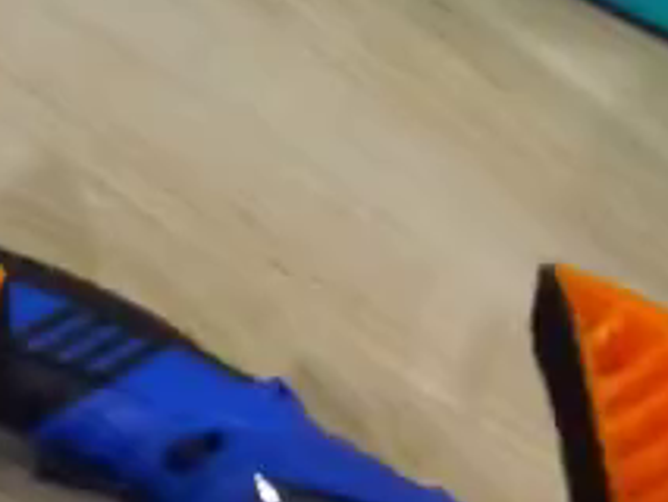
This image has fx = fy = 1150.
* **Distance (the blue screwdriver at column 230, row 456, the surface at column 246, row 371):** 0.052 meters
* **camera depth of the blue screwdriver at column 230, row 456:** 0.309 meters
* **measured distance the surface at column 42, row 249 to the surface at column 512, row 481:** 0.176 meters
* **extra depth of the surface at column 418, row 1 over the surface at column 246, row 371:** 0.057 meters
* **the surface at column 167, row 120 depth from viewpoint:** 0.362 meters
